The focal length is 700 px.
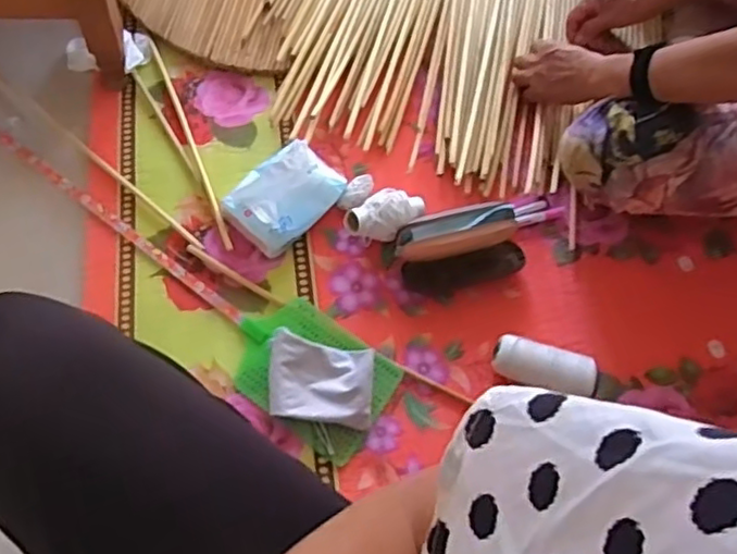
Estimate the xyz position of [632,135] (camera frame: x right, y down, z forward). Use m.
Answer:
(0.306, -0.171, 0.856)

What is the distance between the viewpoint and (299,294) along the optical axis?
0.87 metres

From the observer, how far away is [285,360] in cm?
80.7

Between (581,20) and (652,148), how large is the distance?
29.5 centimetres

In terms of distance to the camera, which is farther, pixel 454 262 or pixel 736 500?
pixel 454 262

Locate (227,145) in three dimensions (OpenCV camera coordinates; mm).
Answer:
(-193, -179, 919)

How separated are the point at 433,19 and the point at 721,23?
417 millimetres

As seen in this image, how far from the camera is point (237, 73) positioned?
0.97 m

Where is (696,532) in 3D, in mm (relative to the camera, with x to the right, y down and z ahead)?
(88, 69, 214)

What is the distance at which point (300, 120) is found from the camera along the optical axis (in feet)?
3.06

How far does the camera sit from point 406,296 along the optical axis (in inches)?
35.25

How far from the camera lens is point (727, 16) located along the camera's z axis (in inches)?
41.24

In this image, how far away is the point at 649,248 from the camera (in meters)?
0.97

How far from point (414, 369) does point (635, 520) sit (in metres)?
0.63

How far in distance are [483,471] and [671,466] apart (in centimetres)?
8.6

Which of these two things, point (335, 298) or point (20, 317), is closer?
point (20, 317)

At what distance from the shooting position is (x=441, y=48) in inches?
40.13

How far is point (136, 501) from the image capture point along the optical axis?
383mm

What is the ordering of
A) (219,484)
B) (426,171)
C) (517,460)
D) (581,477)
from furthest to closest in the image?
1. (426,171)
2. (219,484)
3. (517,460)
4. (581,477)

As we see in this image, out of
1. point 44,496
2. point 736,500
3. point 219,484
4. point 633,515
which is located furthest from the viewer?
point 219,484

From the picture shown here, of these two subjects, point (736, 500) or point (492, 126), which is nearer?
point (736, 500)

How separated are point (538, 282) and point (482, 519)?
663 mm

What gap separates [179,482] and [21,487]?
8.4 centimetres
